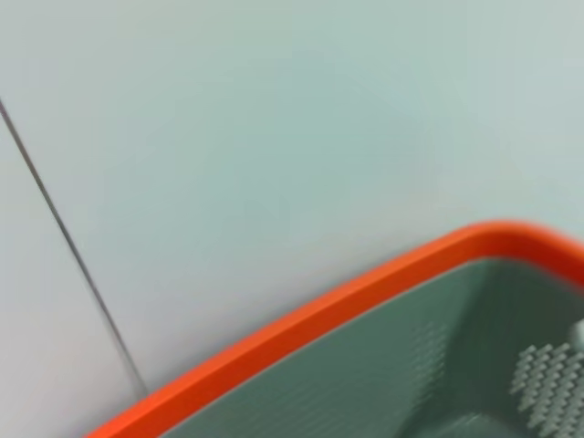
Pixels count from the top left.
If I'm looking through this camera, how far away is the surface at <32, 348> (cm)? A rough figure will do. 31 centimetres.
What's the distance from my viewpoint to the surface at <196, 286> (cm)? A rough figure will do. 32 centimetres.
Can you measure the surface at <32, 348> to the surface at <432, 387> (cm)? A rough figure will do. 28 centimetres.
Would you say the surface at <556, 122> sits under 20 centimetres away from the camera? No.
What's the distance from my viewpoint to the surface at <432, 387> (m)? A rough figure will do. 0.43 metres.
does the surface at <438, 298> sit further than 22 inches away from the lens No.
